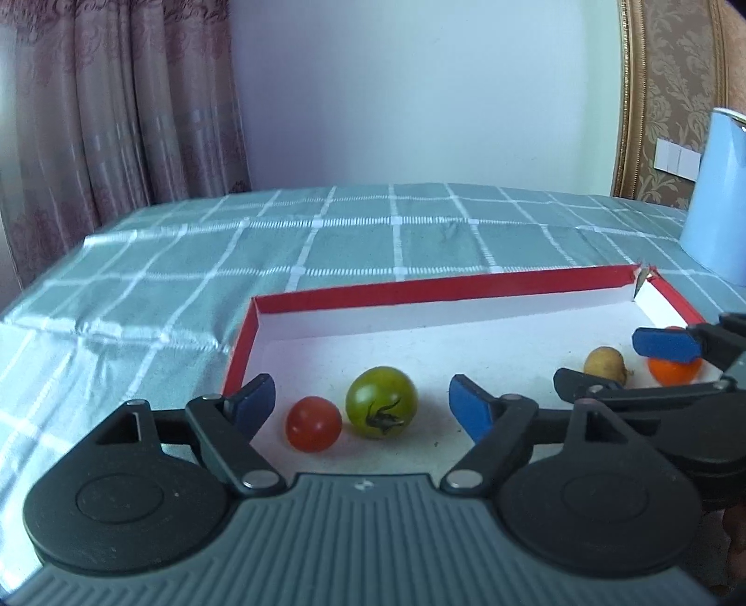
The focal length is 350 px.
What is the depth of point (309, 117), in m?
1.037
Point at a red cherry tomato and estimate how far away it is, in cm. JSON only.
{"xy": [314, 423], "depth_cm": 14.9}
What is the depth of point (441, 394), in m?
0.186
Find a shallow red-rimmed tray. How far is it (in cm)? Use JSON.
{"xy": [466, 285], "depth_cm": 22.9}
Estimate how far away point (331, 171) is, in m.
1.123
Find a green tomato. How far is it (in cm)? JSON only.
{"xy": [381, 402], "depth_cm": 15.1}
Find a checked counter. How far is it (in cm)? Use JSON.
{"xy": [327, 243], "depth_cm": 36.2}
